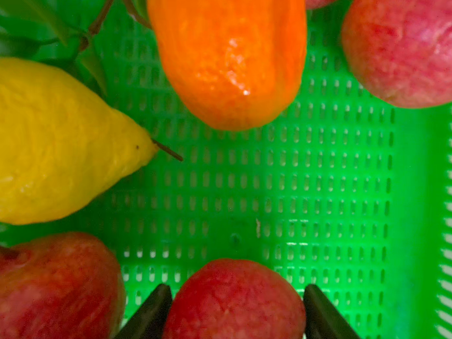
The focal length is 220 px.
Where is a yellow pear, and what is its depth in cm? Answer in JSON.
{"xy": [21, 140], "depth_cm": 6.2}
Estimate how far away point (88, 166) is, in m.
0.075
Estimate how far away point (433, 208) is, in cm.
11.4
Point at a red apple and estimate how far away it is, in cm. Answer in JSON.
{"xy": [234, 319], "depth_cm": 6.3}
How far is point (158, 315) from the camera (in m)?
0.070
